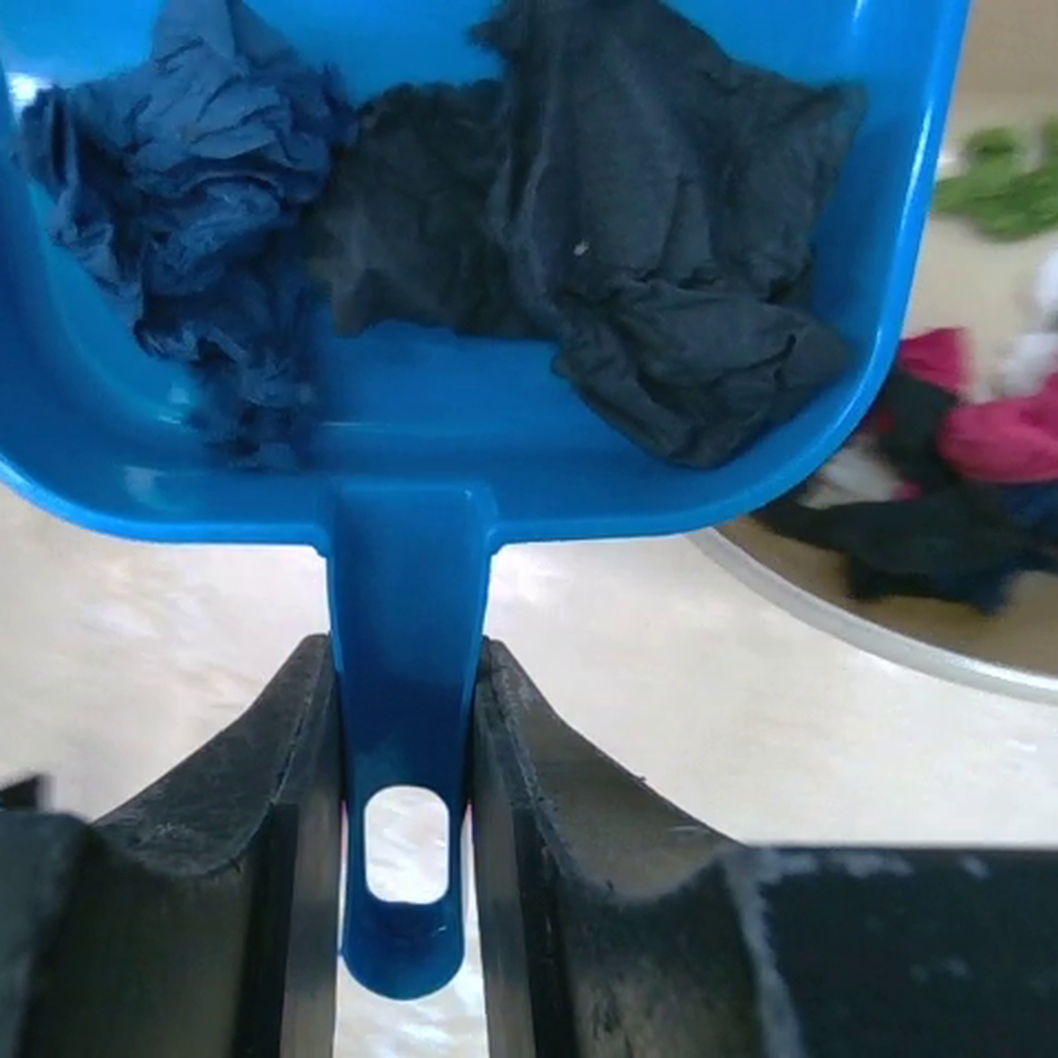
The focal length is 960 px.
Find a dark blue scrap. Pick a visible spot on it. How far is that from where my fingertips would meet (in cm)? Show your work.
Where the fingertips would meet: pixel (406, 712), depth ≈ 14.8 cm
Dark blue scrap: pixel (177, 148), depth ≈ 11.5 cm
Ahead = object depth - fingertip depth = 11.5 - 14.8 = -3.3 cm
Right of the fingertips ≈ -2.7 cm
Down from the fingertips ≈ -7.4 cm
Straight-line distance = √(ahead² + right² + down²) = √((-3.3)² + (-2.7)² + (-7.4)²) = 8.5 cm
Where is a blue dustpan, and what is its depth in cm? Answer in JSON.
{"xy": [468, 463], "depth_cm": 13.2}
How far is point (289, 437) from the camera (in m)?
0.134
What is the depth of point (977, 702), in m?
0.379
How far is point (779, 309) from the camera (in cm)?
12.0
